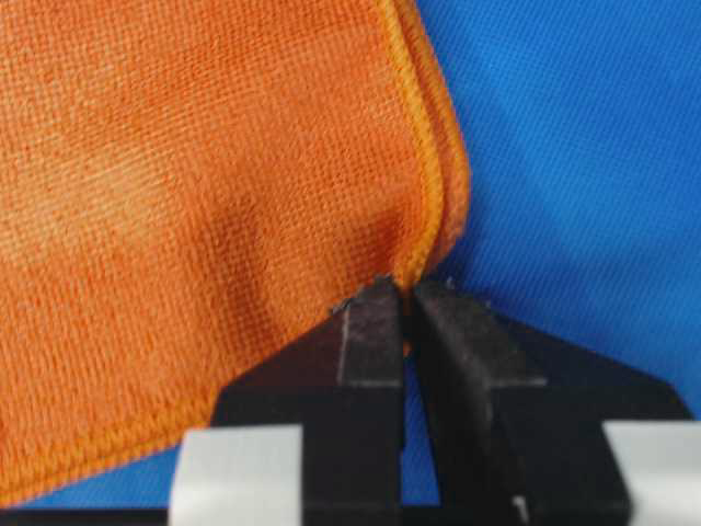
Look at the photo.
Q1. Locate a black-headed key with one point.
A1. I can't see the black-headed key here.

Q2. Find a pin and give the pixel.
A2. I don't see any pin in this image.

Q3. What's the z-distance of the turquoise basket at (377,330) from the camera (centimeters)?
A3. I'd need a view that shows the turquoise basket, and this one doesn't.

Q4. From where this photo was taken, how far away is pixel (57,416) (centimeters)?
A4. About 16 cm.

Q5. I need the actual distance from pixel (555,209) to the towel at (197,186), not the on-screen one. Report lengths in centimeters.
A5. Roughly 8 cm in a straight line.

